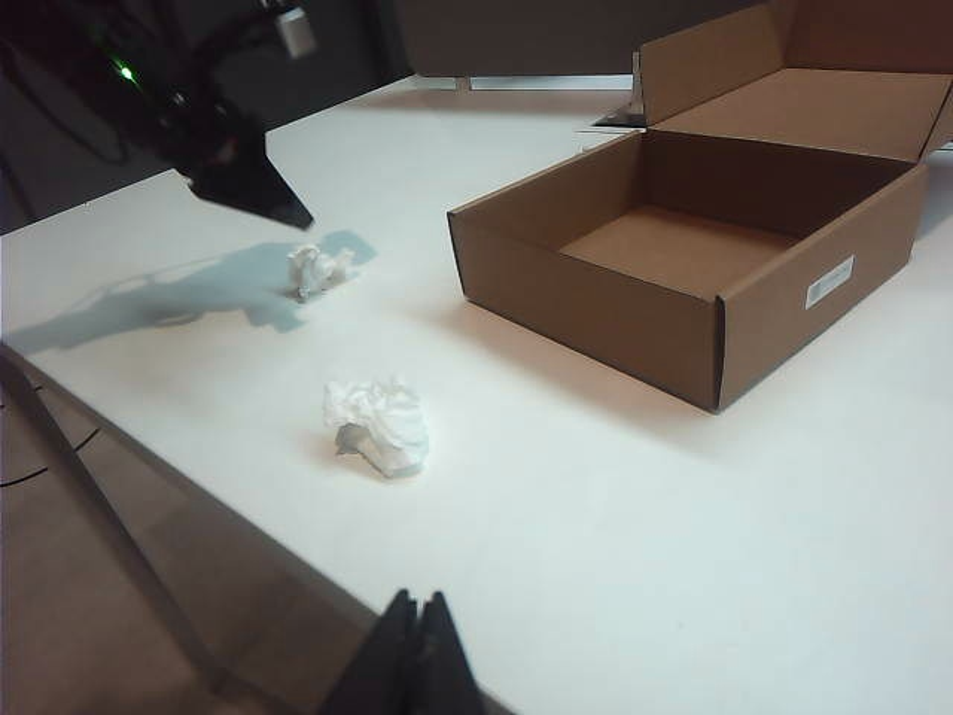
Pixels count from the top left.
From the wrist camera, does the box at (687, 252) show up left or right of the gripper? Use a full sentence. Measured against the claw, the box at (687, 252) lies right.
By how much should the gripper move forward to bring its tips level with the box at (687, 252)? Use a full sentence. Along the gripper's pointing direction, the box at (687, 252) lies ahead of the fingertips by 37.1 centimetres.
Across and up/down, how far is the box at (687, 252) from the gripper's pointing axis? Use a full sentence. The in-plane displacement from the gripper axis to the box at (687, 252) amounts to 13.9 centimetres right and 10.0 centimetres down.
